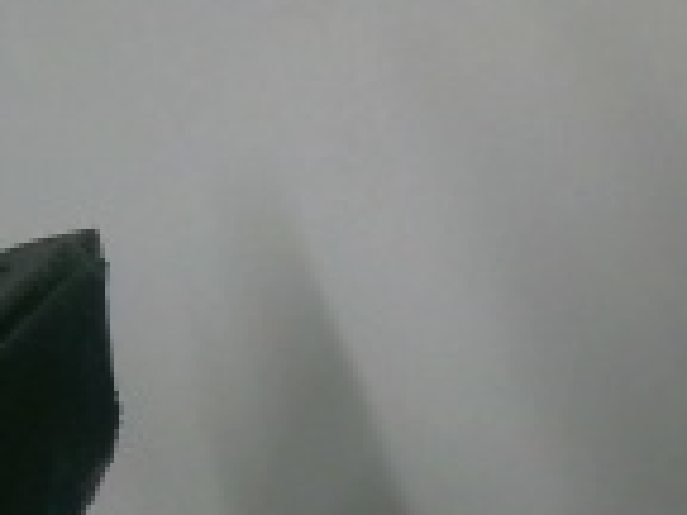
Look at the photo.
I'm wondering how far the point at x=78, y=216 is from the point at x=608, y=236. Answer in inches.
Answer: Approx. 3.0 in.
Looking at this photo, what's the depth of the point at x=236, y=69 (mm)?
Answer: Approx. 158 mm.
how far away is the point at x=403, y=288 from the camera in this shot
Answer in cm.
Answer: Approx. 14.0 cm.
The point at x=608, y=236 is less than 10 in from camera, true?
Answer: Yep.
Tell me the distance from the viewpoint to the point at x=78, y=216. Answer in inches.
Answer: Approx. 6.0 in.
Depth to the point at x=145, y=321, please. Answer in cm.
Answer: Approx. 14.4 cm.
